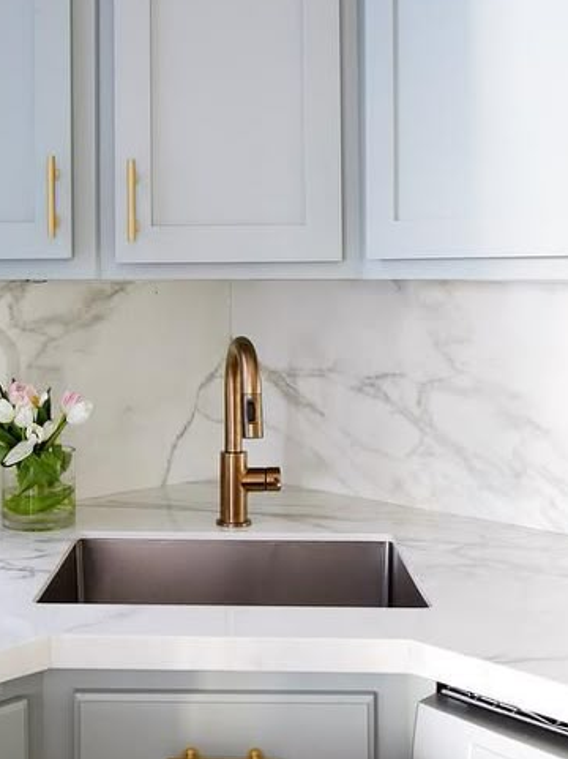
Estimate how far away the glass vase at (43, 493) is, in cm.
201.8
